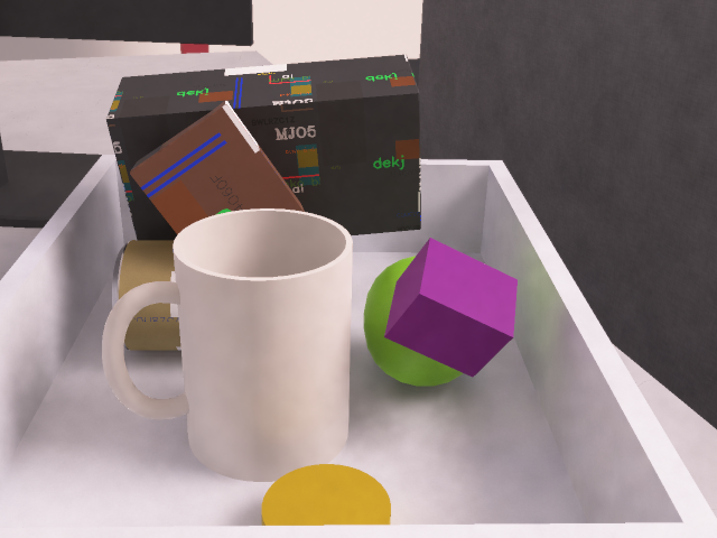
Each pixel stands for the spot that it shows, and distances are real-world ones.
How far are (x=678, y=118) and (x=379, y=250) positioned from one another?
16.79 inches

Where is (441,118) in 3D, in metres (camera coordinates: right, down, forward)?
(0.145, -0.261, 1.426)

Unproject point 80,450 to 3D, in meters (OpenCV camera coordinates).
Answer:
(-0.140, 0.091, 0.416)

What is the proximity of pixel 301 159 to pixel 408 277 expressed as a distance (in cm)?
12.0

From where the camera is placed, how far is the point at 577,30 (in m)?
1.02

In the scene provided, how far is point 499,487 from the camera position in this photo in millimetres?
398

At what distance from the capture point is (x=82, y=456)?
41.1 centimetres

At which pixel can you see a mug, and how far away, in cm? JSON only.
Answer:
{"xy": [252, 341], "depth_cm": 36.3}

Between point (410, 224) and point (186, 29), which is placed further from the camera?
point (186, 29)

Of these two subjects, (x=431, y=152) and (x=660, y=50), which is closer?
(x=660, y=50)

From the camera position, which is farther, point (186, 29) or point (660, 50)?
point (660, 50)

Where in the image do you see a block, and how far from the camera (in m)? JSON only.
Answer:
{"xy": [453, 308], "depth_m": 0.380}

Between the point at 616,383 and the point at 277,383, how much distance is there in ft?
0.49

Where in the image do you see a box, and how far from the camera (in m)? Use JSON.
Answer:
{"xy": [211, 173], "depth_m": 0.450}

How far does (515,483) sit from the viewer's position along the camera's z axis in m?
0.40

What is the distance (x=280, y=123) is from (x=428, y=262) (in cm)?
13.9

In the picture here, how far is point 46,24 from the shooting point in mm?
682

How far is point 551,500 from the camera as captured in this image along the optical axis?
39.0 centimetres

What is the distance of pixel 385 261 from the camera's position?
2.055ft

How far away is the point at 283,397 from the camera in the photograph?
0.38m
